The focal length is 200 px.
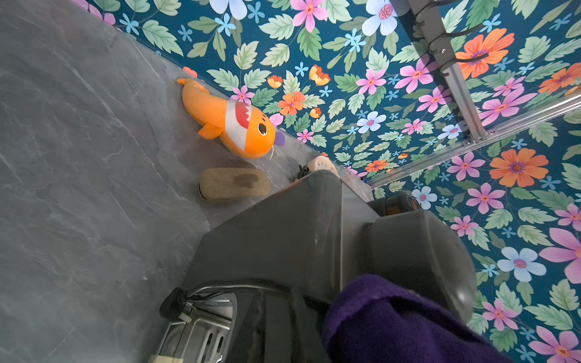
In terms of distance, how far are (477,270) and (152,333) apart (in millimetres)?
886

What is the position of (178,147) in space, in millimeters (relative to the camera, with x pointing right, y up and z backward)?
(-194, 62, -382)

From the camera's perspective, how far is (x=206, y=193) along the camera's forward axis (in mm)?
358

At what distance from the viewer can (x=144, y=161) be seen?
1.098 ft

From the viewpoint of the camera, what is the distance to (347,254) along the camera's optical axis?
143mm

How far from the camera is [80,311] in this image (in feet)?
0.762

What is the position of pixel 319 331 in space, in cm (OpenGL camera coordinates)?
(1.9, -6.7, -9.7)

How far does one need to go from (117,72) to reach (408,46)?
23.47 inches

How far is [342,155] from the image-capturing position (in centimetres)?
80.2

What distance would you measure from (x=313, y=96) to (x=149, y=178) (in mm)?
439

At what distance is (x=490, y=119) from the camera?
2.120 ft

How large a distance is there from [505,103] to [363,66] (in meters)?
0.466

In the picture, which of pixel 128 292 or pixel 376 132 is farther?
pixel 376 132

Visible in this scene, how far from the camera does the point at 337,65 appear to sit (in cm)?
49.2

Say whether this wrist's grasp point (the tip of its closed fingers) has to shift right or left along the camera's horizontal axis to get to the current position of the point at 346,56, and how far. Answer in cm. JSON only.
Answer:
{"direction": "right", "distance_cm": 15.2}

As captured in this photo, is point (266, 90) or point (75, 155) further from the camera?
point (266, 90)

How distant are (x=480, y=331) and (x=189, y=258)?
2.809 ft

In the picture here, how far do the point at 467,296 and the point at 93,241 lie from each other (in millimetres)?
381

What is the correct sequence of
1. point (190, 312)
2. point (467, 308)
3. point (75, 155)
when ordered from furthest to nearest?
point (75, 155)
point (190, 312)
point (467, 308)

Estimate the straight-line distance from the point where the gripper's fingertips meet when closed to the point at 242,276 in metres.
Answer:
0.082

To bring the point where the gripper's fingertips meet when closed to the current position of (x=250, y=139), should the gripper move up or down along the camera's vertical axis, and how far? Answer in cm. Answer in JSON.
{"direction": "up", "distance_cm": 13.0}

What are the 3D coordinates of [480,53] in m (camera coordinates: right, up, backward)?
(0.458, 0.279, -0.464)

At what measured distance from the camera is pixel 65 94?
0.297 metres

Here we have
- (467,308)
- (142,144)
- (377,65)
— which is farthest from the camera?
(377,65)

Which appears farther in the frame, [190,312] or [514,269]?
[514,269]

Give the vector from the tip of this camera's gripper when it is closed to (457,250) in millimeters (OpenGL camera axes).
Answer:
(121, 7, -42)

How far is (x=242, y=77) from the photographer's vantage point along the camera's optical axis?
505 millimetres
